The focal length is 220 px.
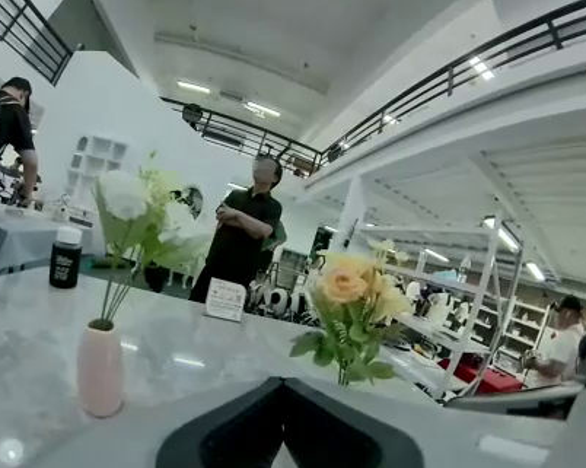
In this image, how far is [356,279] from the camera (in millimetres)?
218

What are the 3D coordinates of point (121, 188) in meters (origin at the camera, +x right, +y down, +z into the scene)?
(-0.157, -0.047, 0.173)

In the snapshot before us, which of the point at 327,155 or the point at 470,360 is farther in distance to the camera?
the point at 327,155

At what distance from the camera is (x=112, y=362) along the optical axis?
176 mm

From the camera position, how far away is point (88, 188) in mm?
2590

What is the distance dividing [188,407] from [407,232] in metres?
2.45

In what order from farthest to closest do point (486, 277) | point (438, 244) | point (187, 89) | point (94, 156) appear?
1. point (187, 89)
2. point (94, 156)
3. point (438, 244)
4. point (486, 277)

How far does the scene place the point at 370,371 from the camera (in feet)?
0.73

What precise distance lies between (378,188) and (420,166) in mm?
1201

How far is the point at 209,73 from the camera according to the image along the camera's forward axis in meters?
5.16

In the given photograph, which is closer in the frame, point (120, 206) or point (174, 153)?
point (120, 206)

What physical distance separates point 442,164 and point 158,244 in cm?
293.2

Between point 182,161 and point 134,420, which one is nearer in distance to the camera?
point 134,420

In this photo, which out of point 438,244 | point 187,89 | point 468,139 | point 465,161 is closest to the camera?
point 468,139

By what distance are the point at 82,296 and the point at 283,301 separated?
276.4 cm

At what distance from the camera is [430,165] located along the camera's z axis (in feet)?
8.02

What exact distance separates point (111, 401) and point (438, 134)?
269.5 cm

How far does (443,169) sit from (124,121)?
467.5 centimetres

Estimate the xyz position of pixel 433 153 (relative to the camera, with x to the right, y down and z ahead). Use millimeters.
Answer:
(1468, -878, 2109)

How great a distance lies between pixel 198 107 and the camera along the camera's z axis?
476.1 centimetres

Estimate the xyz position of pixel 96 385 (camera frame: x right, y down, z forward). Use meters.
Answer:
(-0.225, 0.165, 0.160)

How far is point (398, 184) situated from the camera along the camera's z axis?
3.57m

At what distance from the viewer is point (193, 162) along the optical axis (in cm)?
349.9
